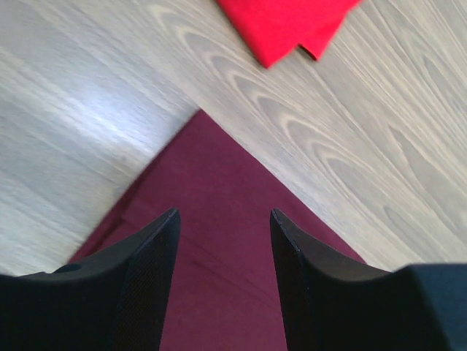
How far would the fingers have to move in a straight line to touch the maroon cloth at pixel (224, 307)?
5.2 in, roughly.

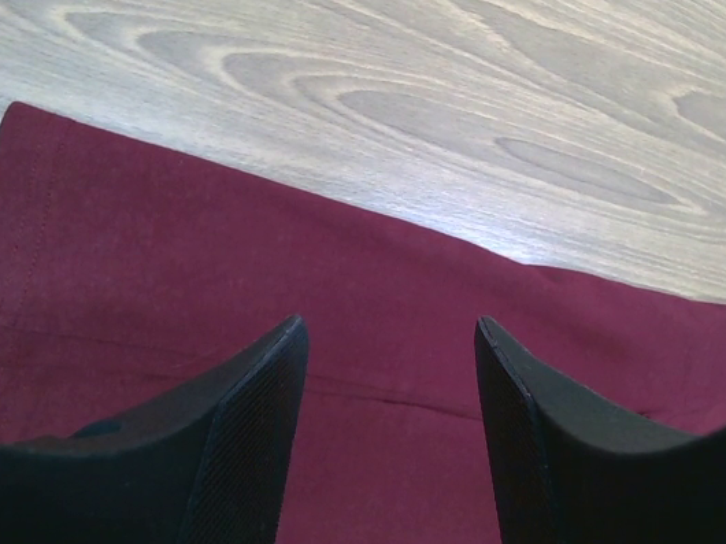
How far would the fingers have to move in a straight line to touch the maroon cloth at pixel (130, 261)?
5.4 in, roughly.

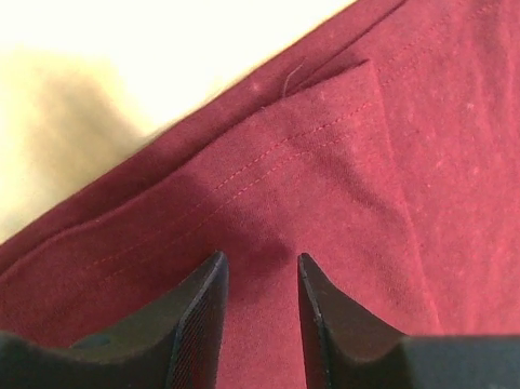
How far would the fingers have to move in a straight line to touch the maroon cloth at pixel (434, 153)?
3.5 in, roughly.

